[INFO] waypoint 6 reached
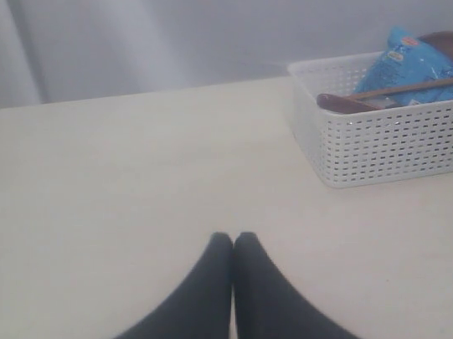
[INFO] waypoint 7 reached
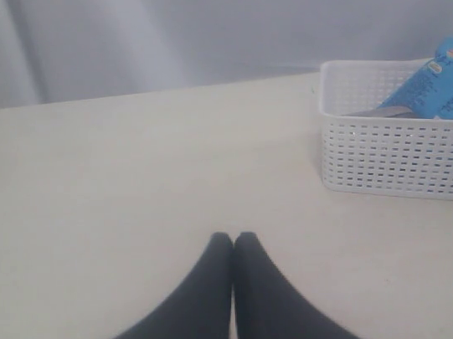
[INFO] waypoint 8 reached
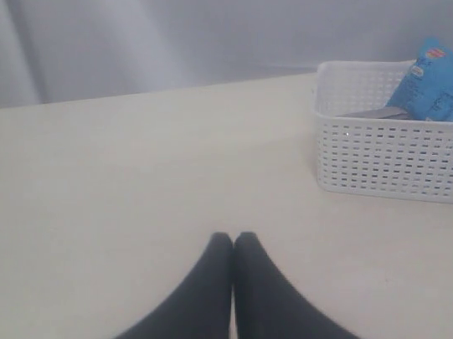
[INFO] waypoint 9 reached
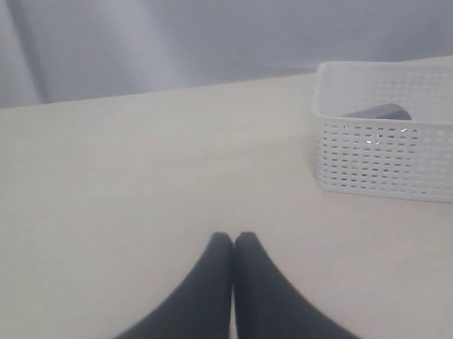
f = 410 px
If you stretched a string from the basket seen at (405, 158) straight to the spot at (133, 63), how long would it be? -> roughly 51.8 centimeters
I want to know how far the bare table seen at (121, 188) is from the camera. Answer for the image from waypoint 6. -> roughly 49.5 centimeters
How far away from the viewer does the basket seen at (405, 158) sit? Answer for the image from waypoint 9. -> roughly 36.1 centimeters
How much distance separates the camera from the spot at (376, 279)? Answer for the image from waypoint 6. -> roughly 35.9 centimeters
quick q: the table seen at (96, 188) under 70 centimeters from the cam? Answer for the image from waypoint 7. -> yes
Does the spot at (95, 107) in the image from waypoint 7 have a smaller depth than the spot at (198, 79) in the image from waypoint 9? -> yes
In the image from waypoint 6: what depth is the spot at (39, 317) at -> roughly 35.6 centimeters
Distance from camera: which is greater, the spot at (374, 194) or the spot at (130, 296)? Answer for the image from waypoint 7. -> the spot at (374, 194)
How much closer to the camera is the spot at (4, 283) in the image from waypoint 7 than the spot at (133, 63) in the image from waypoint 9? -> 35.8 centimeters
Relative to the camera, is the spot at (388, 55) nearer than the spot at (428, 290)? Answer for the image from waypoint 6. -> no
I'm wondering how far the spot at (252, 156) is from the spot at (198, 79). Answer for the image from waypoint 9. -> roughly 34.3 centimeters
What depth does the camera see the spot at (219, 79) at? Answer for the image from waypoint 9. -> roughly 79.7 centimeters
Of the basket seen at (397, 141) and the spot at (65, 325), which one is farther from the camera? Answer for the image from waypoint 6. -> the basket seen at (397, 141)
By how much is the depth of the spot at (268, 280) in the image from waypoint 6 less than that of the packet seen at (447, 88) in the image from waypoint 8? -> 30.3 centimeters
